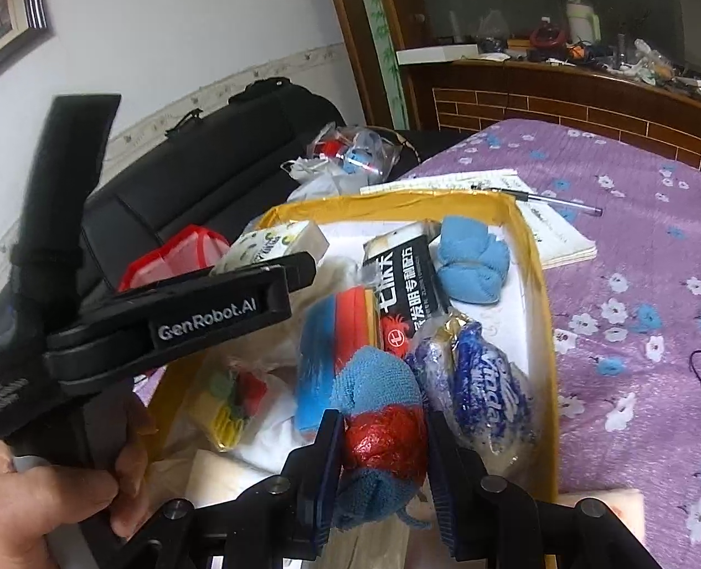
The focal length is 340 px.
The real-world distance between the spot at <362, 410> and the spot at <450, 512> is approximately 2.1 inches.
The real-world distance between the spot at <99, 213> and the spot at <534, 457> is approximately 43.8 inches.
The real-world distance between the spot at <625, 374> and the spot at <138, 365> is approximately 9.8 inches.
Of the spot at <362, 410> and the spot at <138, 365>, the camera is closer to the spot at <138, 365>.
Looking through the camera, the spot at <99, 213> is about 31.4 inches away.
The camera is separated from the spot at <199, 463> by 6.2 inches.
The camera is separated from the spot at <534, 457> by 4.7 inches.
